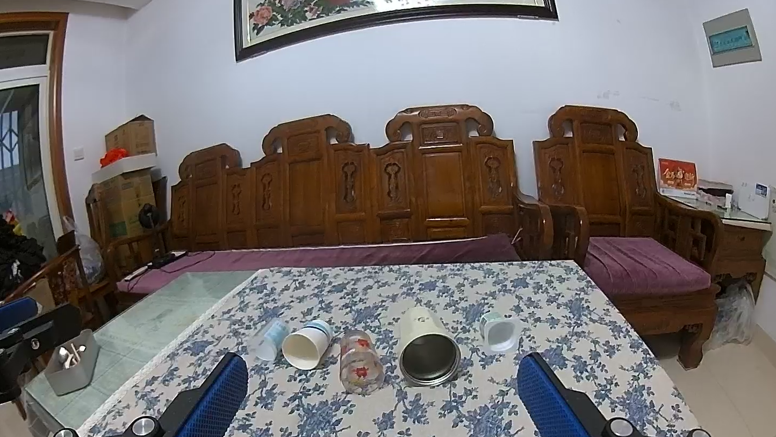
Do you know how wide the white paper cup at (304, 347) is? about 65 mm
